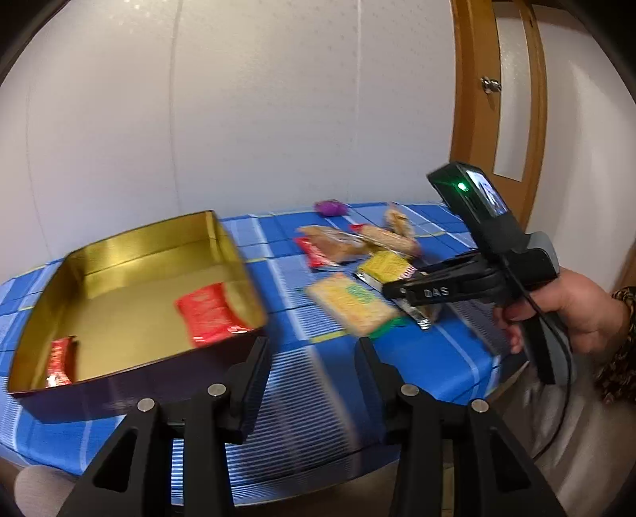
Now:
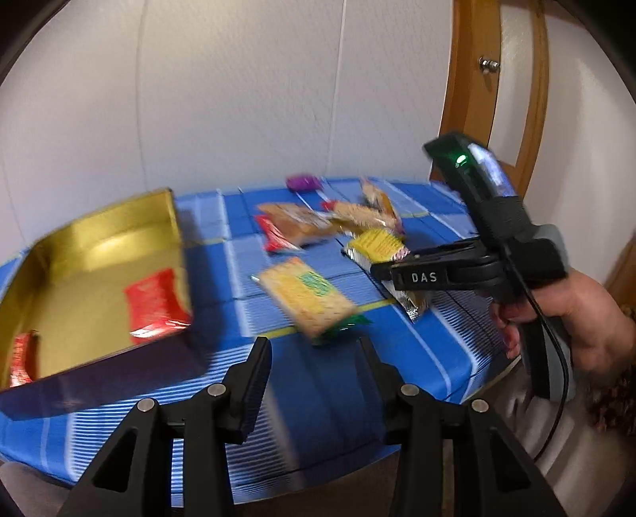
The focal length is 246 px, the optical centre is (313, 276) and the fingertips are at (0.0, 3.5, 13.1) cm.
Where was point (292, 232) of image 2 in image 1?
[331, 251]
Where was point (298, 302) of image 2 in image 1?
[347, 309]
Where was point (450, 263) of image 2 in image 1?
[459, 277]
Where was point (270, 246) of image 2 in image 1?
[312, 263]
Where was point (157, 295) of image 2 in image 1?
[215, 304]
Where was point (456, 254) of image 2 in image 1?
[462, 269]
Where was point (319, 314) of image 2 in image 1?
[366, 318]
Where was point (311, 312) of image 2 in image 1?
[359, 317]
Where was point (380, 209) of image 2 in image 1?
[395, 232]
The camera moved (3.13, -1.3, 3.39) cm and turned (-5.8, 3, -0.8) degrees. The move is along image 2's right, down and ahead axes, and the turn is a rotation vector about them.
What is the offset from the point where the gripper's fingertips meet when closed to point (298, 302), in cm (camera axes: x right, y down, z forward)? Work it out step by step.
In image 1: (347, 309)
Lens distortion: small
Corrected for the turn = (347, 309) rotated by (5.8, -3, 0.8) degrees = (333, 284)
Shift in x = 333 - 298 = 35 px
Pixels from centre = 333 - 313 = 20 px
Depth = (focal length * move right - pixels from centre * move ahead) / shift = (246 * 3.13 - 20 * 3.39) / 35 = (769.98 - 67.8) / 35 = 702.18 / 35 = 20.1 cm
Right of the camera = (x - centre x) * depth / focal length = (298 - 313) * 20.1 / 246 = -1.2 cm
Down from the camera = (y - centre y) * depth / focal length = (302 - 276) * 20.1 / 246 = 2.1 cm
Offset = (right, down, depth) - fingertips = (-1.2, 2.1, 20.1) - (0.0, 3.5, 13.1) = (-1.2, -1.4, 7.0) cm
Between the fingers? no
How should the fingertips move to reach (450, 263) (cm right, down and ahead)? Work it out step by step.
In image 1: (459, 277)
Lens distortion: too large to triangulate
Depth: about 14.4 cm
Right of the camera: about 9.0 cm
Down from the camera: about -0.9 cm
Offset = (right, down, depth) - fingertips = (9.0, -0.9, 14.4) - (0.0, 3.5, 13.1) = (9.0, -4.4, 1.3) cm
Between the fingers? no
